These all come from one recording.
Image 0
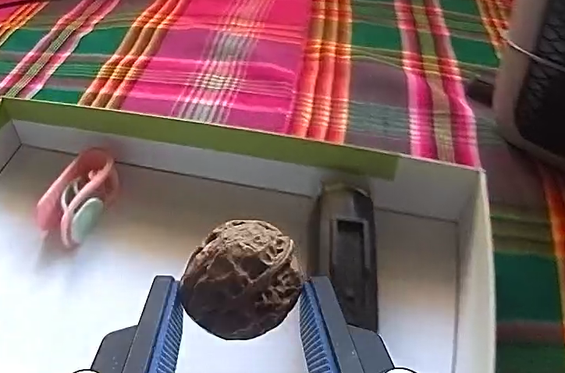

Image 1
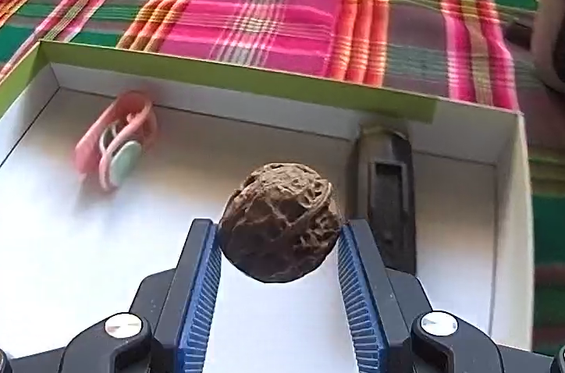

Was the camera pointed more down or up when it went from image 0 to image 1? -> down
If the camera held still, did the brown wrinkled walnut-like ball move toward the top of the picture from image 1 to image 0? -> no
